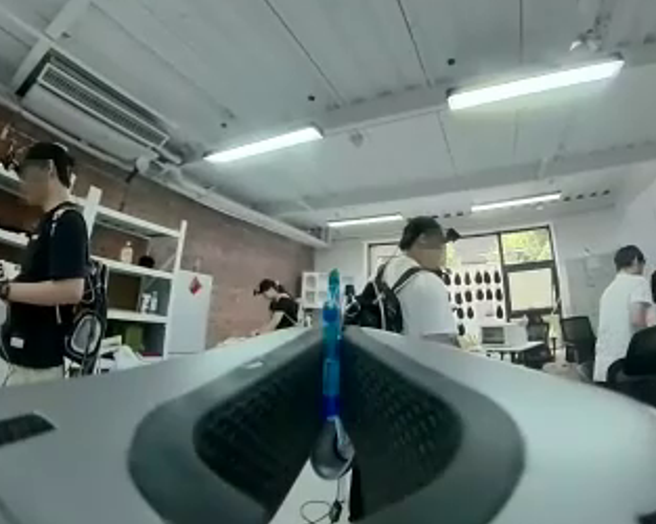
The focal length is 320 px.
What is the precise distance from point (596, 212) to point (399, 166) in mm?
3770

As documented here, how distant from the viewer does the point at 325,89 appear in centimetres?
236.3

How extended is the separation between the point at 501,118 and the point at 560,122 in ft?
2.277

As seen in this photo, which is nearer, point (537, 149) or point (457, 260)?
point (537, 149)

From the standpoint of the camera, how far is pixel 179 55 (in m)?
1.975

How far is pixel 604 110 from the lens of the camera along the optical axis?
222.1 cm

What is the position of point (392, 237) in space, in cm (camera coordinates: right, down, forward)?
(115.4, -40.5, 558.5)

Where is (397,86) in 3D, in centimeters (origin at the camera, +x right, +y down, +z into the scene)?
(57.6, -141.2, 226.8)

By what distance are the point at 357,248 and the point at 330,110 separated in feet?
11.722

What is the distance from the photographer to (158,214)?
380.8cm

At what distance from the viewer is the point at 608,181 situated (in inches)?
144.74

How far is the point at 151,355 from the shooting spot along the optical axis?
3.131 m

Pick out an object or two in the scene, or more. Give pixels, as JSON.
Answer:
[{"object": "stick", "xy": [328, 363]}]

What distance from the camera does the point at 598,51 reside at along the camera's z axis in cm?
157.0

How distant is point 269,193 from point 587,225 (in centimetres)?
541.5

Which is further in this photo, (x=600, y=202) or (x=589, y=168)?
(x=600, y=202)

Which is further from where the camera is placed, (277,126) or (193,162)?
(193,162)

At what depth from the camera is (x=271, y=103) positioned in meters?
2.591
